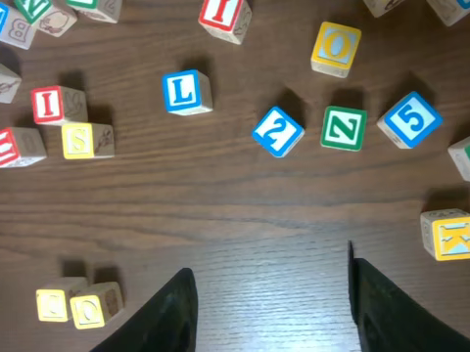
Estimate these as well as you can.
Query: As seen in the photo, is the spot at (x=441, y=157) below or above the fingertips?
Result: above
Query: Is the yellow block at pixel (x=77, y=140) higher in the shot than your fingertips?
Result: yes
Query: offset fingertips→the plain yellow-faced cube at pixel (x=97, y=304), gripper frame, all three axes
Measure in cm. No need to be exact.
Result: 15 cm left, 15 cm down, 14 cm forward
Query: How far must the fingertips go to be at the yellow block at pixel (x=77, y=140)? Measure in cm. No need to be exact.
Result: 25 cm
